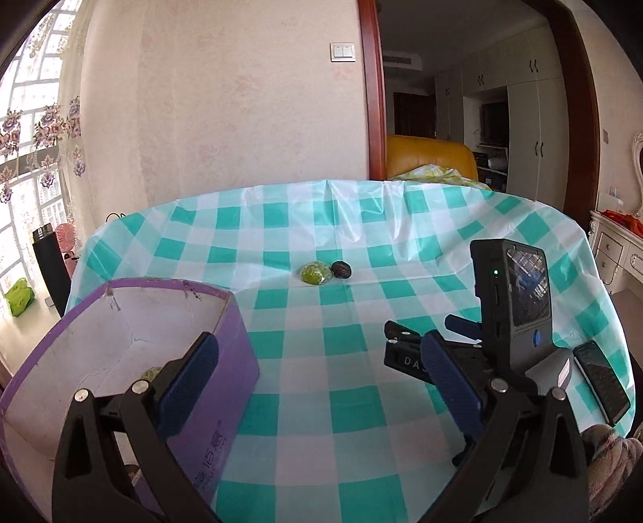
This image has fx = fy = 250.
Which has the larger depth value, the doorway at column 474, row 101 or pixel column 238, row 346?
the doorway at column 474, row 101

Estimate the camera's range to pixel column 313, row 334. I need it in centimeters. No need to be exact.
35 cm

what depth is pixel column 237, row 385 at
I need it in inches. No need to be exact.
9 in

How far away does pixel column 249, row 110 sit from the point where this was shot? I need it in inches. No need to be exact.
31 in

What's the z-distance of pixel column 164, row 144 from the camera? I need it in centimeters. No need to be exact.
75 cm

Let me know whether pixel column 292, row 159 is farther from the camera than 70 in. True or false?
false

